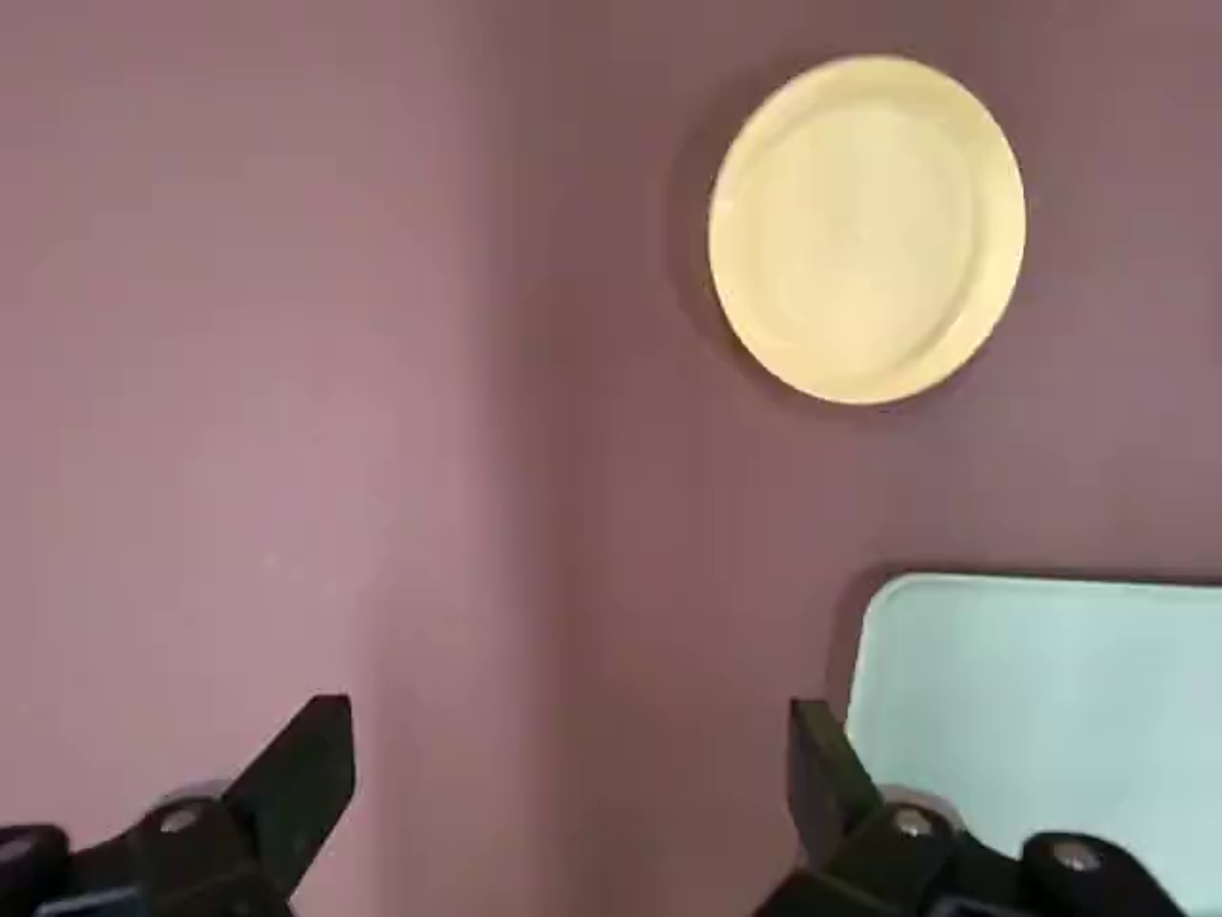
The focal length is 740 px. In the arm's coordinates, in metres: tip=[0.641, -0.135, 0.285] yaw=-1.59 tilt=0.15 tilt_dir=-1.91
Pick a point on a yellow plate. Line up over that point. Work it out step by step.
Yellow plate: at (867, 214)
Going straight down, the gripper lands at: (540, 472)
Offset right in the picture ~ 0.190 m
Offset up in the picture ~ 0.148 m
Picture right, in the arm's axes = (cos(yaw), sin(yaw)) = (cos(-1.59), sin(-1.59)) = (-0.019, -1.000)
Picture up, in the arm's axes = (-sin(yaw), cos(yaw)) = (1.000, -0.019)
Move = offset right * picture right + offset up * picture up = 0.190 * (-0.019, -1.000) + 0.148 * (1.000, -0.019) = (0.144, -0.193) m
Goal = tip + move = (0.641, -0.135) + (0.144, -0.193) = (0.785, -0.328) m
Distance to move = sqrt(0.144**2 + (-0.193)**2) = 0.241 m
Already lined up (within 0.02 m)? 0.241 >= 0.02, so no
